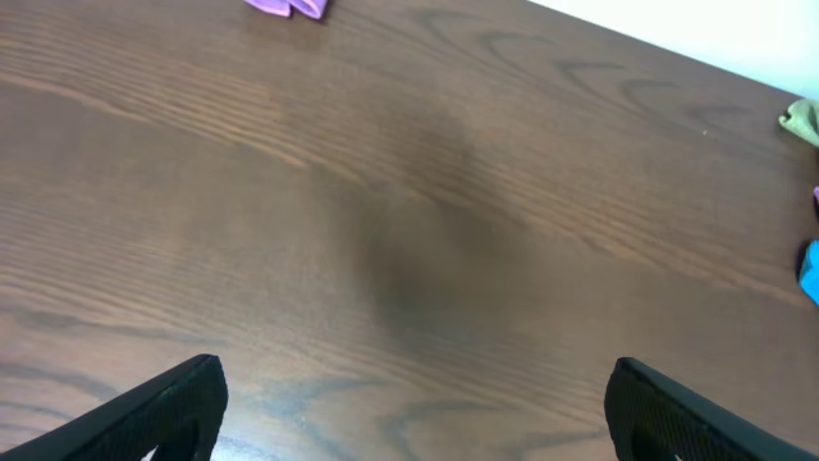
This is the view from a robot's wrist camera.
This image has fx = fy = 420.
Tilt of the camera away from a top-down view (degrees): 24°
